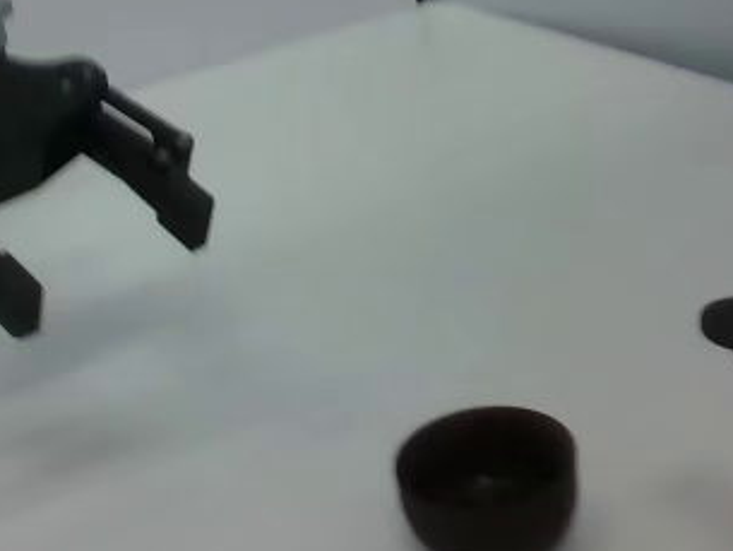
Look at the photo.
<question>Does the teacup @ <486, 487> sit beyond the 100 cm mark from the camera? True or false?</question>
<answer>False.</answer>
<question>How far from the camera would you say point <344, 263> is?</question>
<answer>61.0 cm.</answer>
<question>What is the direct line distance between point <63, 528> and the teacup @ <486, 487>?</question>
<answer>13.6 cm.</answer>
<question>Need to know if point <683, 20> is further from the camera than point <118, 256>. True or false?</question>
<answer>True.</answer>
<question>So how far away from us is point <231, 313> in this picture?</question>
<answer>58.0 cm.</answer>
